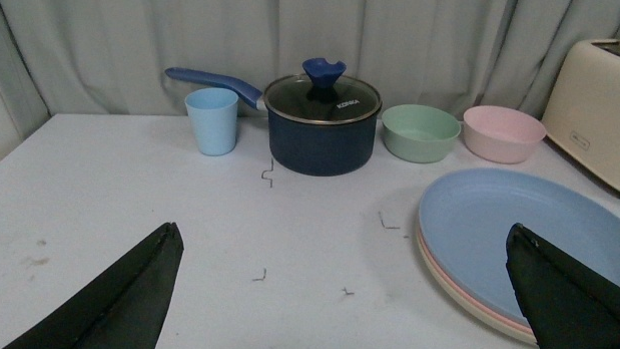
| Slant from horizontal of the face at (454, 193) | 45 degrees |
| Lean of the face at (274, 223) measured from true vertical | 90 degrees |
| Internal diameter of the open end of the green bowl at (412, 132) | 4.4 inches |
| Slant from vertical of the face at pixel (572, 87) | 0 degrees |
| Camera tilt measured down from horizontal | 35 degrees |
